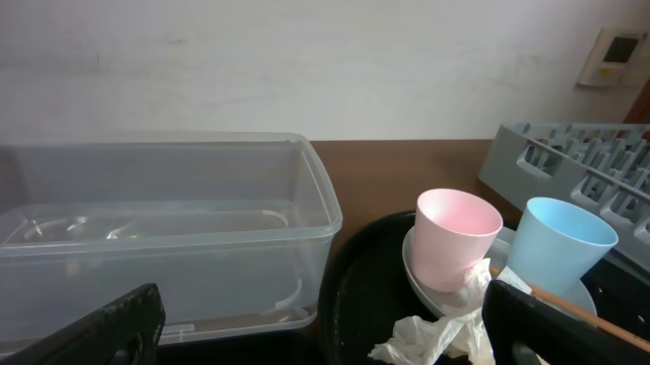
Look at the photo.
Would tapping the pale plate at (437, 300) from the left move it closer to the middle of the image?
no
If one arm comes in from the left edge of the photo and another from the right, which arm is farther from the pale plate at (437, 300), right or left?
left
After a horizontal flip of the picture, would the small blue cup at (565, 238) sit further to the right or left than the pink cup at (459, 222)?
left
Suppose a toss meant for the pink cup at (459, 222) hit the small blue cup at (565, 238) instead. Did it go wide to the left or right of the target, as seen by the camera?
right
